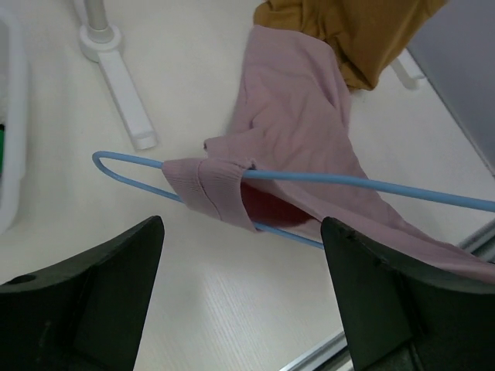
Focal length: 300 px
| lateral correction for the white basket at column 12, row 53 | left |
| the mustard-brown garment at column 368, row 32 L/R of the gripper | right |
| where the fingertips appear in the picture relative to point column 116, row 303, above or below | above |
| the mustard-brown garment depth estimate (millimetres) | 446 |
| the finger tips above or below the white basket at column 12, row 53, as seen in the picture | below |
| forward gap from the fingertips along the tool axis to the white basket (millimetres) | 221 |
